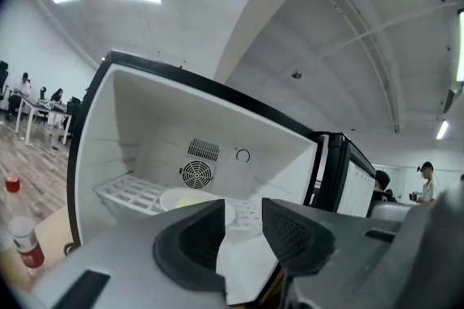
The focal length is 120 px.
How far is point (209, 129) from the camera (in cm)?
34.8
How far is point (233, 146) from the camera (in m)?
0.371
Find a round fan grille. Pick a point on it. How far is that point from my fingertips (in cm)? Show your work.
Where the fingertips would meet: pixel (250, 197), depth ≈ 11.0 cm
Round fan grille: pixel (196, 175), depth ≈ 32.7 cm
Forward = object depth − fingertip depth = 32.7 − 11.0 = 21.7 cm
Right of the fingertips ≈ -13.7 cm
Down from the fingertips ≈ 4.3 cm
Distance = √(forward² + right² + down²) = √(21.7² + (-13.7)² + 4.3²) = 26.0 cm
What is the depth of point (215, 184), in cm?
34.8
